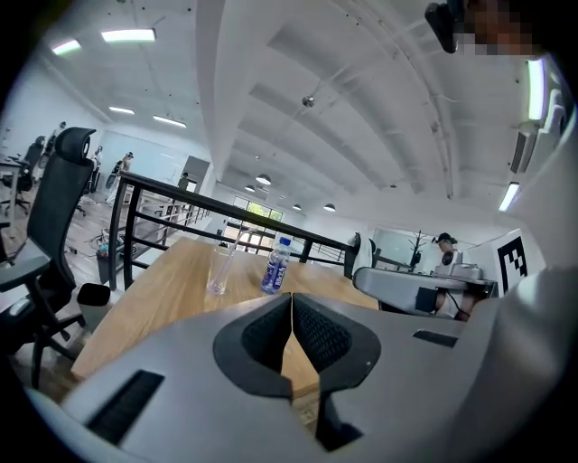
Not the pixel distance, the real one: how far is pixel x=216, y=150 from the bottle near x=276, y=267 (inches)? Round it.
about 159 inches
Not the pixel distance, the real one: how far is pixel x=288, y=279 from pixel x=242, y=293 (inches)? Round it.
about 12 inches
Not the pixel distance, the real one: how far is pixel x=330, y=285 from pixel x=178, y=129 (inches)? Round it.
about 251 inches
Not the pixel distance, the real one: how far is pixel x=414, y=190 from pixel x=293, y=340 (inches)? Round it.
about 251 inches
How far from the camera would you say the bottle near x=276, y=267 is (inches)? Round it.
about 19 inches
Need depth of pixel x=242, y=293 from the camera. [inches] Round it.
about 17 inches
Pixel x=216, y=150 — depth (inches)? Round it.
about 124 inches
